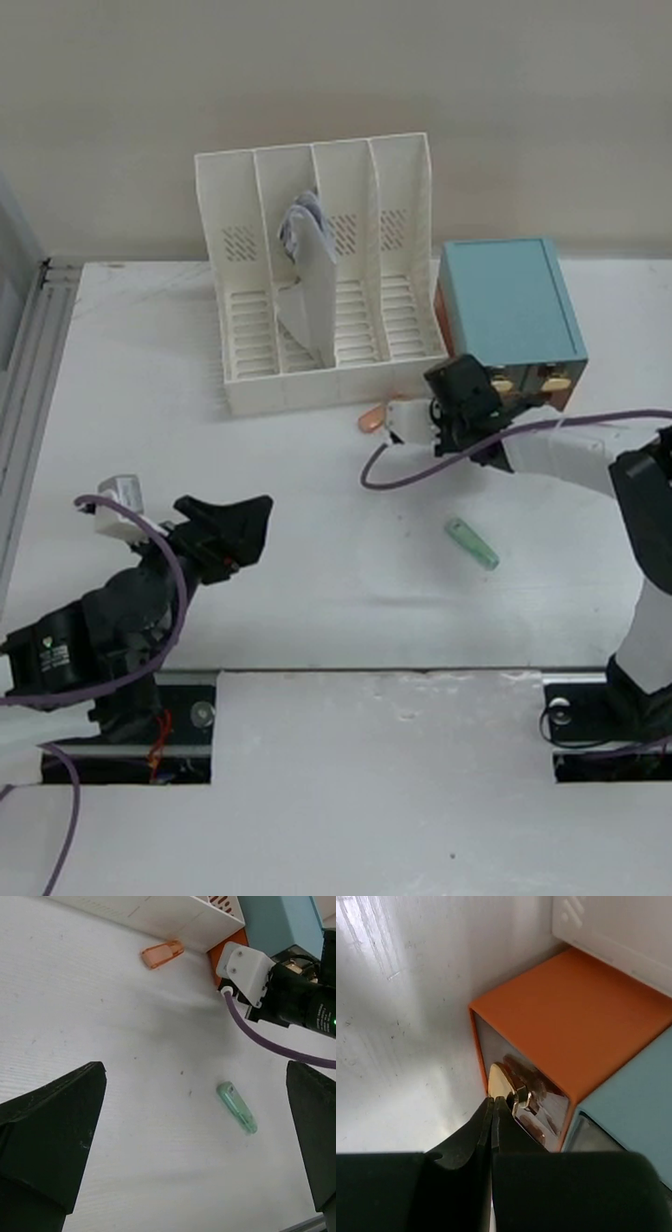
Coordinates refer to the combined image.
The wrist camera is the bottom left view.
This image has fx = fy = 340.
<question>Is the green stick located at (x=236, y=1107) on the left or right of the gripper as seen in the photo? Tell me briefly.</question>
<answer>For the green stick located at (x=236, y=1107), it's right.</answer>
